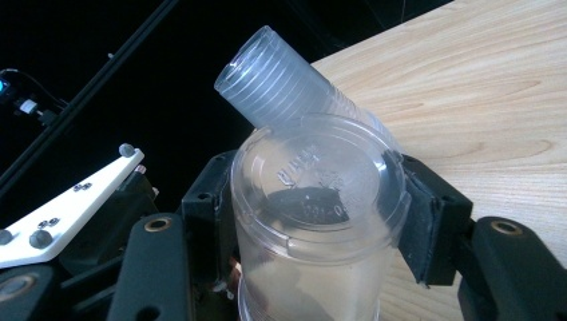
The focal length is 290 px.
Operator: Need depth of the point at (550, 245) from the camera. (Unit: metres) Just the number.
Robot: 0.167
Operator: distance camera the point at (297, 185)
(Unit: metres) Just the number.
Robot: 0.098
Operator: Is the point at (22, 32) set back farther from the camera than the point at (334, 150)? True or false?
Robot: True.
Operator: Which of the point at (304, 277) and the point at (353, 113) is at the greater distance from the camera?
Robot: point at (353, 113)
